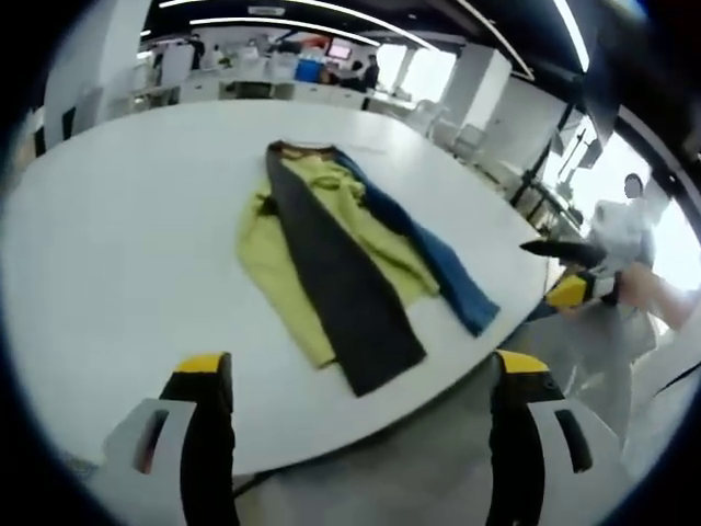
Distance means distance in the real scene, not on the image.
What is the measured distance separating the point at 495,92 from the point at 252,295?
4.993 meters

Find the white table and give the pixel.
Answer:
[110, 252]

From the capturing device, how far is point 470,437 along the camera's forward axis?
174mm

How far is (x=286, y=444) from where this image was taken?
127 mm

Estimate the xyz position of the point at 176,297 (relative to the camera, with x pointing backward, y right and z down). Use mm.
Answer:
(-176, -183, 41)

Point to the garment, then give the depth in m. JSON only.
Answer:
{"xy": [329, 247], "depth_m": 0.278}

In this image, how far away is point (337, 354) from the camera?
0.193 m

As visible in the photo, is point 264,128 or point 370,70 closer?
point 264,128

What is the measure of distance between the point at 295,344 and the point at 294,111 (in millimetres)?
874

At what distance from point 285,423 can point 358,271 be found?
0.588 ft

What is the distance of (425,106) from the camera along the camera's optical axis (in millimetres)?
2134

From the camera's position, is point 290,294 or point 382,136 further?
point 382,136

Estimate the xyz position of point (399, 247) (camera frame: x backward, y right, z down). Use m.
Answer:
(-0.323, 0.055, -0.014)

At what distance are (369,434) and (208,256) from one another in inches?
9.53

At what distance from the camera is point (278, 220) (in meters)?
0.290

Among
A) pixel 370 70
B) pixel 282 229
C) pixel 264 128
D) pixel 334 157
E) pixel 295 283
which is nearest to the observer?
pixel 295 283

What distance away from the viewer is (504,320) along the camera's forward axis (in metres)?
0.292

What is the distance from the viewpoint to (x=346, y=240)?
29.4 centimetres

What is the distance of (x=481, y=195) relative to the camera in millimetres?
665
